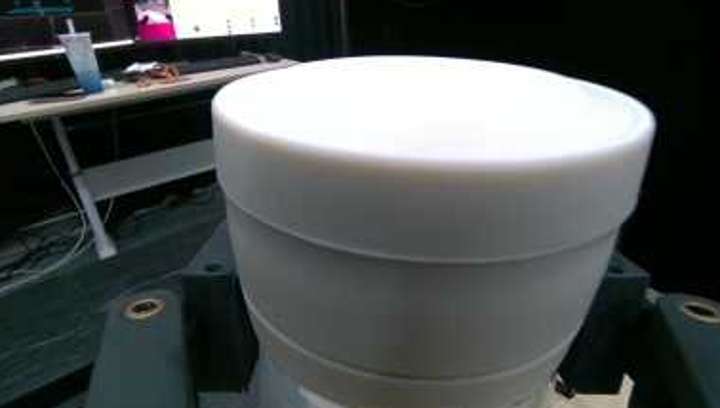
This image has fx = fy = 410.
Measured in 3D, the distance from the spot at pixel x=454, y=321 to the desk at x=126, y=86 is 153 cm.
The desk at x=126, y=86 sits 132 cm from the camera.
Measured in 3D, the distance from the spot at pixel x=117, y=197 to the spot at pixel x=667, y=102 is 203 cm.
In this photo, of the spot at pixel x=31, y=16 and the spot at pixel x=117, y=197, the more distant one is the spot at pixel x=117, y=197.
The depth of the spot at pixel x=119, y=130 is 159 cm.
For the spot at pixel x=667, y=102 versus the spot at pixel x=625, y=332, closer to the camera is the spot at pixel x=625, y=332.
